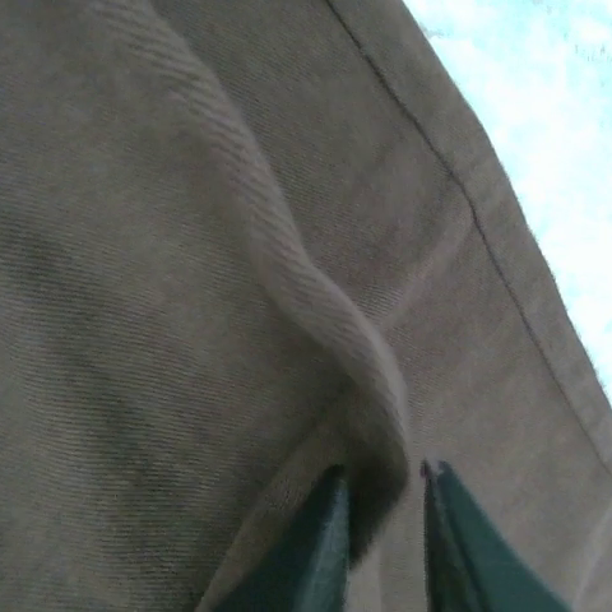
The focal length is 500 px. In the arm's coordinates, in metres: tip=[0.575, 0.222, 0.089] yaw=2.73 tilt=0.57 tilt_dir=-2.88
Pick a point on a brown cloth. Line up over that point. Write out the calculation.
Brown cloth: pixel (254, 264)
Where the gripper would land: (289, 401)
Gap right in the image ≈ -0.009 m
Gap up in the image ≈ 0.042 m
Image right, in the arm's axes = (cos(yaw), sin(yaw)) = (cos(2.73), sin(2.73)) = (-0.916, 0.400)
Image up, in the arm's axes = (-sin(yaw), cos(yaw)) = (-0.400, -0.916)
Move = gap right × image right + gap up × image up = -0.009 × (-0.916, 0.400) + 0.042 × (-0.400, -0.916) = (-0.009, -0.042) m
New position = tip + move = (0.575, 0.222) + (-0.009, -0.042) = (0.566, 0.180) m
Length of the move = √((-0.009)² + (-0.042)²) = 0.043 m
Lined up before moving (within 0.02 m)? 0.043 ≥ 0.02, so no
